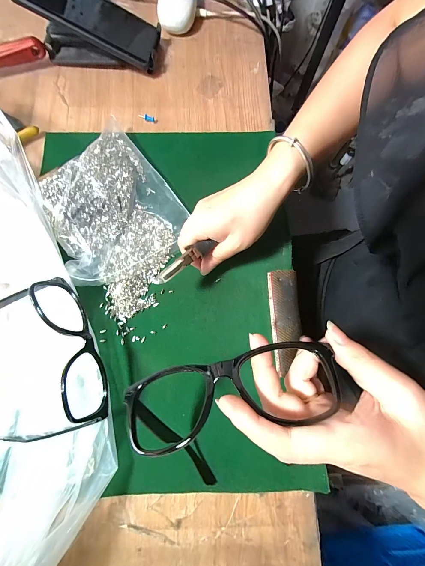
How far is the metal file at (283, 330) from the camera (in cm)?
28.2
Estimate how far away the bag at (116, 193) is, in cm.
29.6
